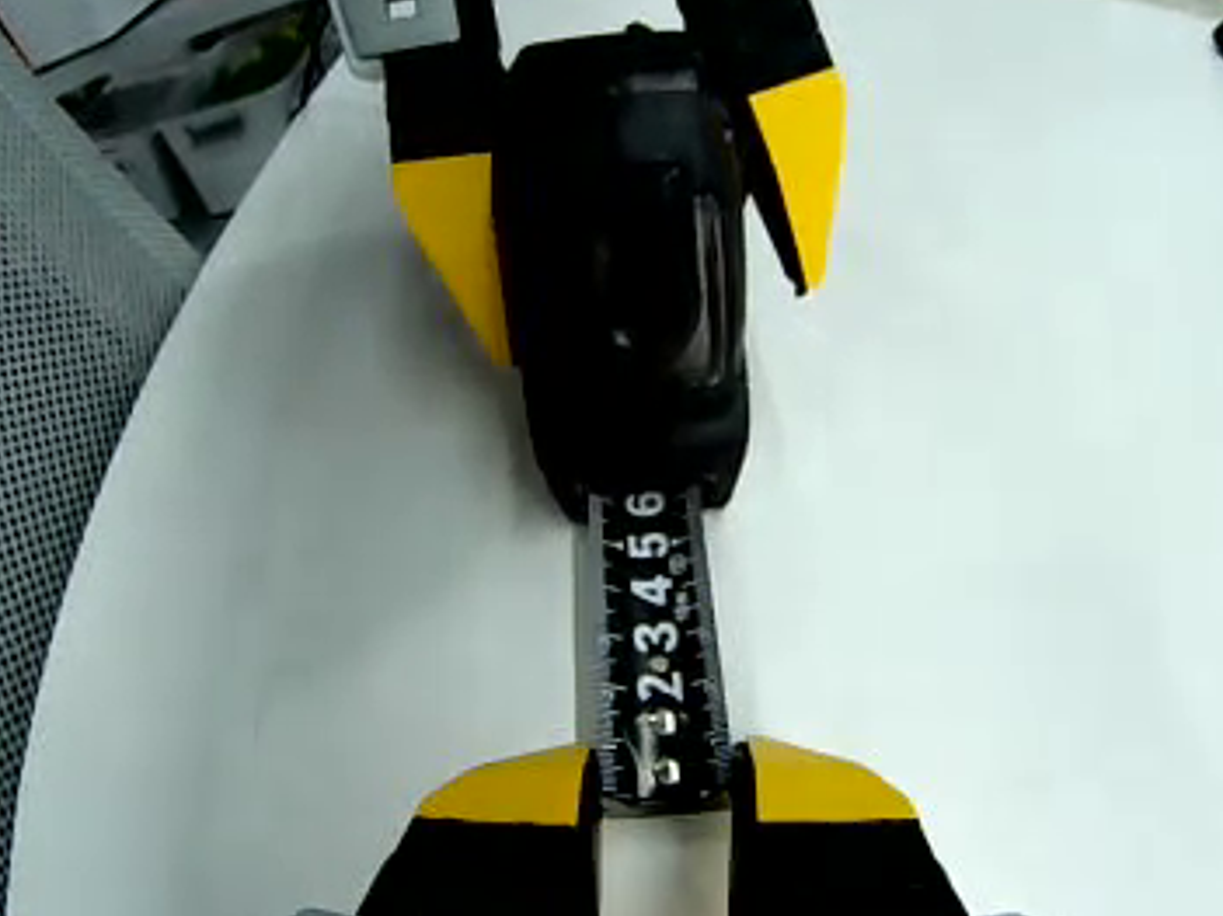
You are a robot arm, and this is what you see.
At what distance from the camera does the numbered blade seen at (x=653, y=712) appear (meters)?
0.119 m
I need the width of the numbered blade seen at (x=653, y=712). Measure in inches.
0.9 in
